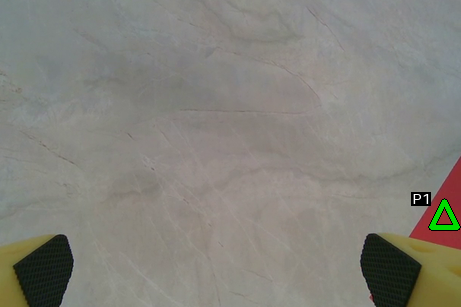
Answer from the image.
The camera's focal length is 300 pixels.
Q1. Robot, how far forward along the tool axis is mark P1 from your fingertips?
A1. 0.136 metres

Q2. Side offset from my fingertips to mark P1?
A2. 0.205 metres right

